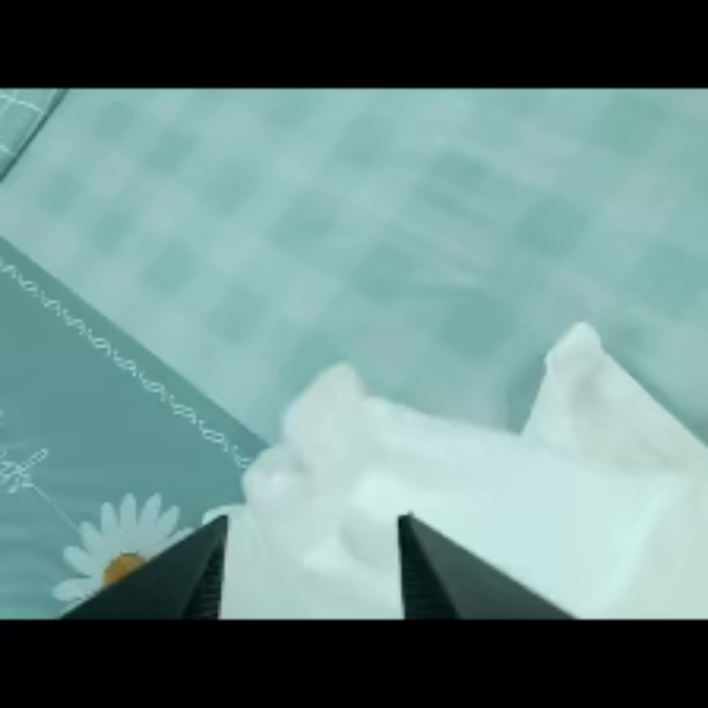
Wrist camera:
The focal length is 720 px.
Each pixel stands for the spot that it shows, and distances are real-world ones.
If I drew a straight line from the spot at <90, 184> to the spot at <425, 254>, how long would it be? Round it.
32 centimeters
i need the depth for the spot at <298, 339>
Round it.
50 centimeters
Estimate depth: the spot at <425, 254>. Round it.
48 centimeters
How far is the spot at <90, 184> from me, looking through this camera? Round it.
63 centimeters
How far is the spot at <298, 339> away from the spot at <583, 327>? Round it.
18 centimeters
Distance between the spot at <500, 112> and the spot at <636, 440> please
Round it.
24 centimeters
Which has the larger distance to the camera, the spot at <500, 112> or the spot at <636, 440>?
the spot at <500, 112>
